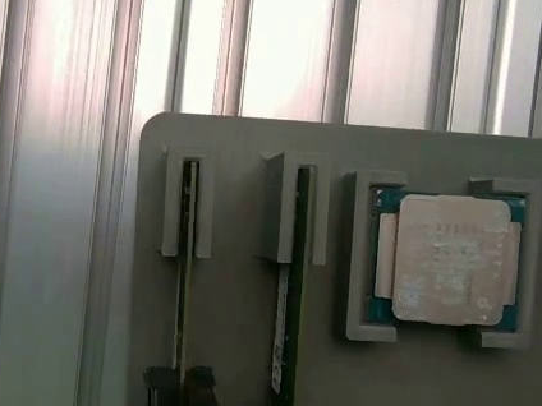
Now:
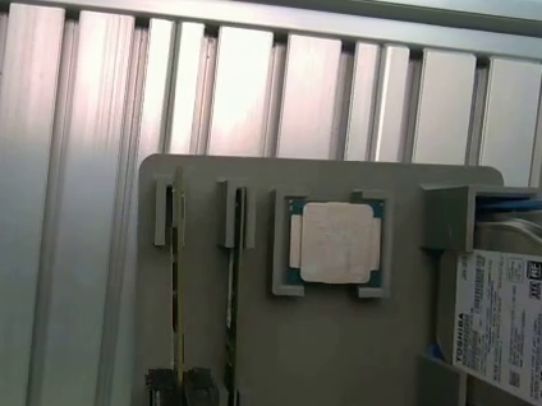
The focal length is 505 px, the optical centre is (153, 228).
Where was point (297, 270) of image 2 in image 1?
[386, 301]
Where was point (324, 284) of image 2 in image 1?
[428, 324]
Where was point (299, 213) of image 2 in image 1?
[393, 212]
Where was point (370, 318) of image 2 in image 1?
[494, 376]
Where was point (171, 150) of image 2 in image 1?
[185, 113]
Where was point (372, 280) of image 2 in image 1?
[505, 320]
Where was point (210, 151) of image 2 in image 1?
[245, 115]
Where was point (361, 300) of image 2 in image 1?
[484, 351]
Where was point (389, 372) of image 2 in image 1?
out of view
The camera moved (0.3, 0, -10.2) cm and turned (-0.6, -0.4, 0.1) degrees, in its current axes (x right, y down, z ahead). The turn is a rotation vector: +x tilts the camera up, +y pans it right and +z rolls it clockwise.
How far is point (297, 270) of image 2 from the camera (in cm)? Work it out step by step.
Same point in image 1: (386, 301)
Lens distortion: small
Corrected for the turn = (386, 301) rotated by (0.6, 0.4, -0.1) degrees = (390, 295)
Parallax in x = 390 − 297 = 93 px
Pixels from centre = 390 − 153 = 237 px
Depth = (focal length × move right − pixels from centre × move ahead) ÷ parallax = (505 × 0.3 − 237 × (-10.2)) ÷ 93 = (151.5 − (-2417.4)) ÷ 93 = 2568.9 ÷ 93 = 27.6 cm
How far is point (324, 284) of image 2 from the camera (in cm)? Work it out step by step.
Same point in image 1: (428, 324)
Lens distortion: small
Corrected for the turn = (428, 324) rotated by (0.6, 0.4, -0.1) degrees = (432, 318)
Parallax in x = 432 − 324 = 108 px
Pixels from centre = 432 − 153 = 279 px
Depth = (focal length × move right − pixels from centre × move ahead) ÷ parallax = (505 × 0.3 − 279 × (-10.2)) ÷ 108 = (151.5 − (-2845.8)) ÷ 108 = 2997.3 ÷ 108 = 27.8 cm
